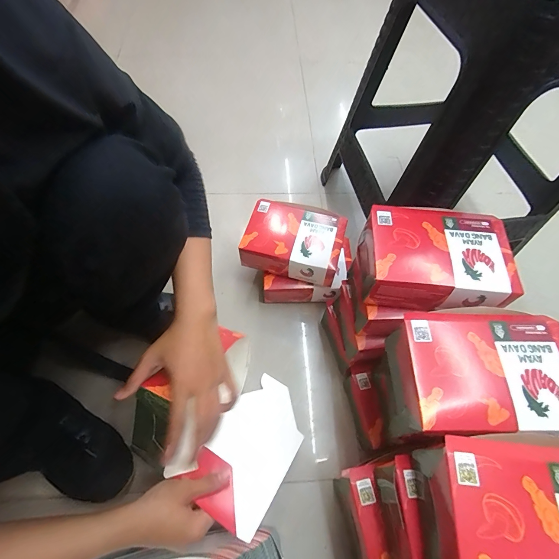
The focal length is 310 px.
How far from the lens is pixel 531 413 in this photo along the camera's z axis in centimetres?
30.0

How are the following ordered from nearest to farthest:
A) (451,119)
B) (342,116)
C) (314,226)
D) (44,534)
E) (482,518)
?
(482,518) → (44,534) → (451,119) → (314,226) → (342,116)

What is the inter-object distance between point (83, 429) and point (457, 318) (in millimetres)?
532

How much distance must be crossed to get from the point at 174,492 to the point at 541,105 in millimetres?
806

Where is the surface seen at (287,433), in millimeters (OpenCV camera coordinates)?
(13, 240, 484)

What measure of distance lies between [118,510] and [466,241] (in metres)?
0.501

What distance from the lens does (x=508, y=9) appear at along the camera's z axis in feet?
1.028

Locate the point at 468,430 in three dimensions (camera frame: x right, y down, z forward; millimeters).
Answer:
(177, 142, 293)

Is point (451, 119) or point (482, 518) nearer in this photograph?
point (482, 518)

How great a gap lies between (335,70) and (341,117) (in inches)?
6.33

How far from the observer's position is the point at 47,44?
199 millimetres

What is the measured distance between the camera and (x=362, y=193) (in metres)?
0.608

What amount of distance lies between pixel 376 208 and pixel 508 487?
0.321 m

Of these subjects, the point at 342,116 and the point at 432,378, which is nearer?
the point at 432,378

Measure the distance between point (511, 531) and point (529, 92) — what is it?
41.6 cm

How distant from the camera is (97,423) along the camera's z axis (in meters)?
0.481

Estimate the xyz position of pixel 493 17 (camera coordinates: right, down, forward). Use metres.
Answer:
(0.229, -0.280, 0.333)

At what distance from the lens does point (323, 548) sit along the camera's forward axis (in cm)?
45.4

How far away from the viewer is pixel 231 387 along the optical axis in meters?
0.363

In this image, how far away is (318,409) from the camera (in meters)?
0.549

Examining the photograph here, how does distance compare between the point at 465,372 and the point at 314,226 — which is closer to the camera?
the point at 465,372

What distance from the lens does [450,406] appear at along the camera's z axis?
0.302m

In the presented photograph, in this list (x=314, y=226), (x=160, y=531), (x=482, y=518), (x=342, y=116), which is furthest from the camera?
(x=342, y=116)
